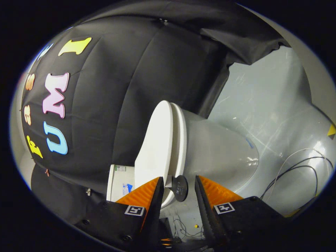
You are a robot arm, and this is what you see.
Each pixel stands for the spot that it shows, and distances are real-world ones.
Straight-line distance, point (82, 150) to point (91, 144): 4.9 in.
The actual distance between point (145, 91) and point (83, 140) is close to 24.4 in.
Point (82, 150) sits 28.3 in from the camera.
